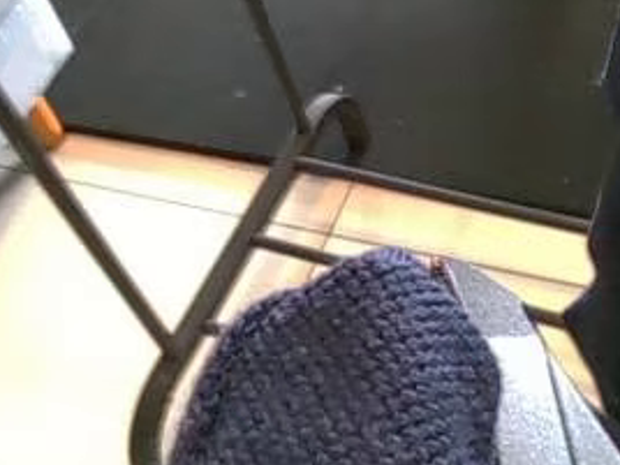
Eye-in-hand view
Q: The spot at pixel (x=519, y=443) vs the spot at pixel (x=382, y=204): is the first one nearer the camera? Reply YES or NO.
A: YES
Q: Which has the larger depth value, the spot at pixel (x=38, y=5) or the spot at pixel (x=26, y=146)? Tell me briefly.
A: The spot at pixel (x=38, y=5) is more distant.
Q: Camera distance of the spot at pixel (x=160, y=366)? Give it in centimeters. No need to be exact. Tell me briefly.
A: It's about 89 centimeters away.
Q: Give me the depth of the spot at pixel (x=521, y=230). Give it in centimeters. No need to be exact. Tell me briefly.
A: It's 106 centimeters away.
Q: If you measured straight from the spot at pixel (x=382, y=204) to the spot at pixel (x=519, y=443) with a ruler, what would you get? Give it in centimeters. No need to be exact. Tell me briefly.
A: Around 106 centimeters, point to point.
